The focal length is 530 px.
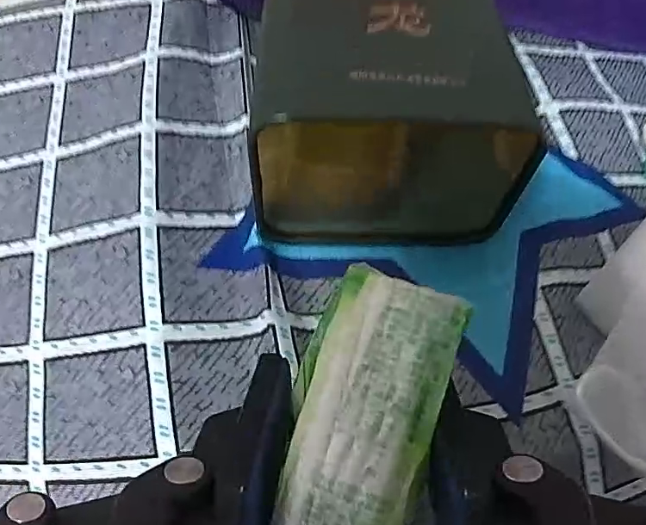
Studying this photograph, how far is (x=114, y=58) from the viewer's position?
201 mm

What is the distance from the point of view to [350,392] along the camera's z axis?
8.3 cm

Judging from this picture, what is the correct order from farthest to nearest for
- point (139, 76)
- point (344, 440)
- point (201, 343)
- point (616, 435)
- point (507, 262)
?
1. point (139, 76)
2. point (507, 262)
3. point (201, 343)
4. point (616, 435)
5. point (344, 440)

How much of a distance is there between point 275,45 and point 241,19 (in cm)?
10.0

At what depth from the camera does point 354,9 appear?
0.141m

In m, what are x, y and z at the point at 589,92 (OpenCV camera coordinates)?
(0.124, -0.079, 0.215)

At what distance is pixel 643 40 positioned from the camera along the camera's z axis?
0.757 ft

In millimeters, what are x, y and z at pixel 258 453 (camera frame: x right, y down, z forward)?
(-11, 32, 84)

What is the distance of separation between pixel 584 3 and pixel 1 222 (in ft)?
0.909

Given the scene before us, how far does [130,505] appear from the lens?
7.1cm

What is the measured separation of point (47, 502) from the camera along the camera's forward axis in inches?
2.77

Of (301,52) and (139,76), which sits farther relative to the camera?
(139,76)

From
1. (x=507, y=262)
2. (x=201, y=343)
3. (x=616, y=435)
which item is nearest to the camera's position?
(x=616, y=435)

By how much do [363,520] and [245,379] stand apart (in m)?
0.080

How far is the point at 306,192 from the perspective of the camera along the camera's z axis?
0.497 ft

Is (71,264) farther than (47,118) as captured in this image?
No

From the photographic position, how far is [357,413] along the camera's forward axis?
81mm

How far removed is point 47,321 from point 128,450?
0.168 ft

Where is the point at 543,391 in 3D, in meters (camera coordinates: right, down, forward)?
(0.068, 0.041, 0.151)

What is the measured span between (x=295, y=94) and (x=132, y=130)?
8.7cm

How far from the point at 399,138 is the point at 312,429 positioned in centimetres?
7.8

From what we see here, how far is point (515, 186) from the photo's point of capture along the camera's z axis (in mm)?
150

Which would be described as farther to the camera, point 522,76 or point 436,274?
point 436,274
